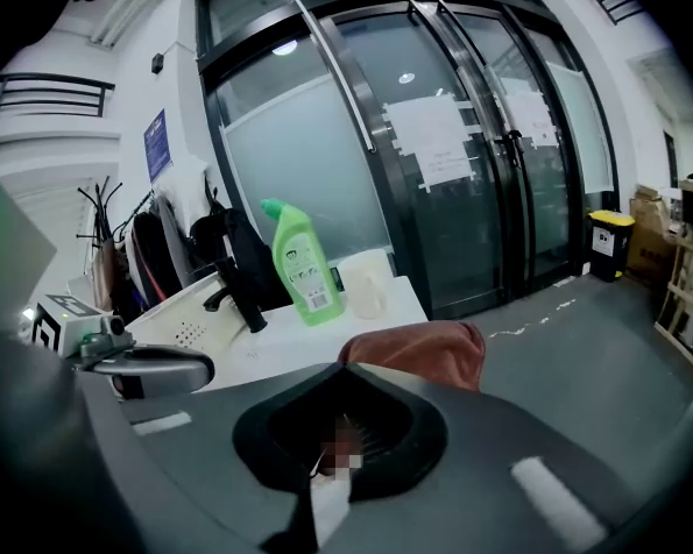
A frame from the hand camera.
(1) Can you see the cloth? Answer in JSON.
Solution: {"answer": true}
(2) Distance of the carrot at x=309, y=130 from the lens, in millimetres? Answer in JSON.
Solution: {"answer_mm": null}
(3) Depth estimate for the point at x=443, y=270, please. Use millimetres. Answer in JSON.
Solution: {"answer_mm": 1109}
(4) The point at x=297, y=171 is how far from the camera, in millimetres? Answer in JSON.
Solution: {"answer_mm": 1012}
